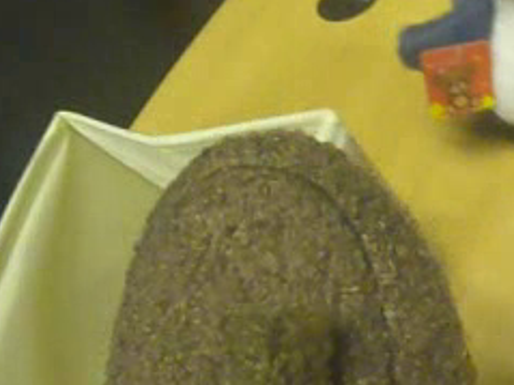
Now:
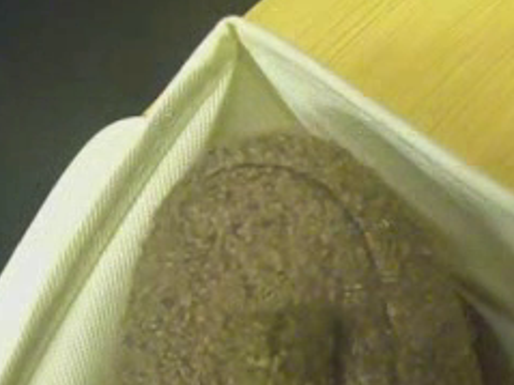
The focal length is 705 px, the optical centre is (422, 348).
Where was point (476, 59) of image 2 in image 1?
[259, 110]
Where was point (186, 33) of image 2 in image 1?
hidden
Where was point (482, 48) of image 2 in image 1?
[262, 102]
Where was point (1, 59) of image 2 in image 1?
out of view
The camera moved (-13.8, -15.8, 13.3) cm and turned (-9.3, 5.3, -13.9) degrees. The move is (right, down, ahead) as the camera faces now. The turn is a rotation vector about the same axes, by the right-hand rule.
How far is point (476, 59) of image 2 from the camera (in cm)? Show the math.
Match in image 1: (259, 110)
Lens distortion: too large to triangulate
Estimated depth ≈ 33.6 cm
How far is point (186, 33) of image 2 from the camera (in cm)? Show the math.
Match in image 1: hidden, so can't triangulate
Estimated depth ≈ 69.6 cm
